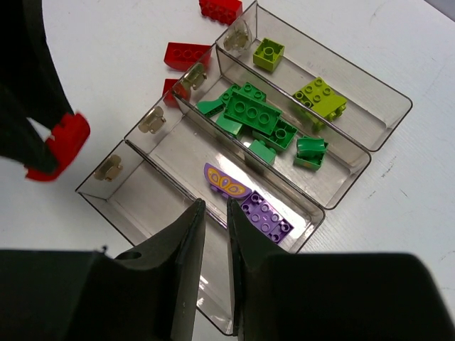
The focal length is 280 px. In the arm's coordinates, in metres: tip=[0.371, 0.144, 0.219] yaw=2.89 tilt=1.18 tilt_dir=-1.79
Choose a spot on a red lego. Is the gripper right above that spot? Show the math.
Red lego: at (182, 55)
Spot straight below the gripper: (235, 235)
Offset right in the picture ~ -0.074 m
Offset up in the picture ~ 0.251 m
Picture right, in the arm's axes = (cos(yaw), sin(yaw)) = (cos(2.89), sin(2.89)) = (-0.969, 0.249)
Picture up, in the arm's axes = (-sin(yaw), cos(yaw)) = (-0.249, -0.969)
Move = offset right * picture right + offset up * picture up = -0.074 * (-0.969, 0.249) + 0.251 * (-0.249, -0.969) = (0.009, -0.262) m
Target = tip + move = (0.371, 0.144) + (0.009, -0.262) = (0.380, -0.118) m
Distance to move = sqrt(0.009**2 + (-0.262)**2) = 0.262 m
Lined up (within 0.02 m)? 0.262 >= 0.02, so no
